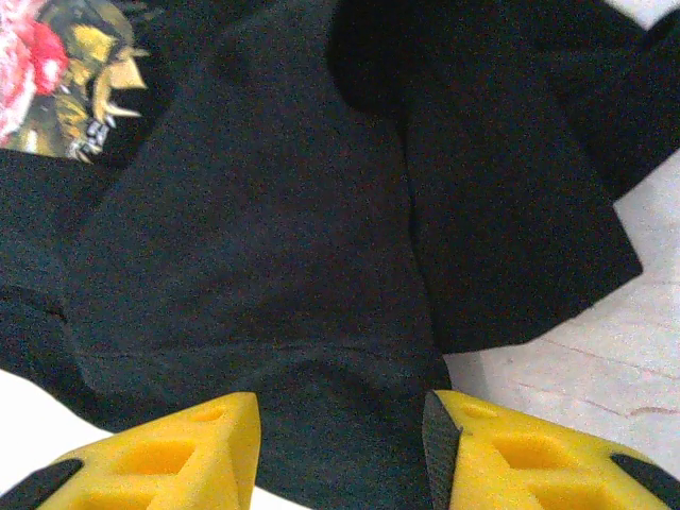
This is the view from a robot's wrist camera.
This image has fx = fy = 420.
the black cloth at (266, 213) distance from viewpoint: 13.2 cm
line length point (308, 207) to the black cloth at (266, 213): 1.4 cm
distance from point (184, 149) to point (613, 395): 15.5 cm
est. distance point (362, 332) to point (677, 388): 9.3 cm
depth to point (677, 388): 12.1 cm
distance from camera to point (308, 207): 12.8 cm
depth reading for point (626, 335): 12.6 cm
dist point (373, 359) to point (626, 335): 7.8 cm
